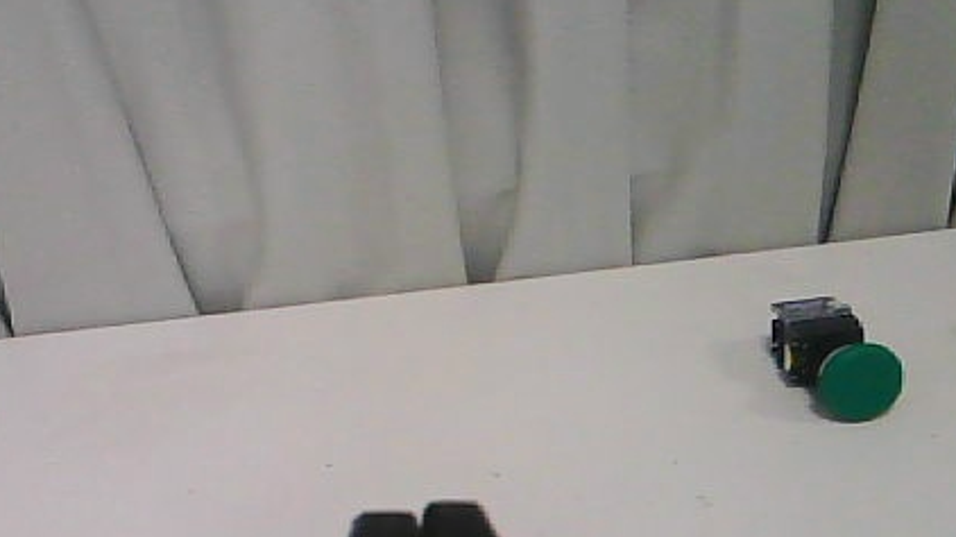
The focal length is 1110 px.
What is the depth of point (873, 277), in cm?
65.1
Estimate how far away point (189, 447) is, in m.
0.547
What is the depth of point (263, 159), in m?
0.630
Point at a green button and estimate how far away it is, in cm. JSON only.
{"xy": [861, 374], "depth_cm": 50.5}
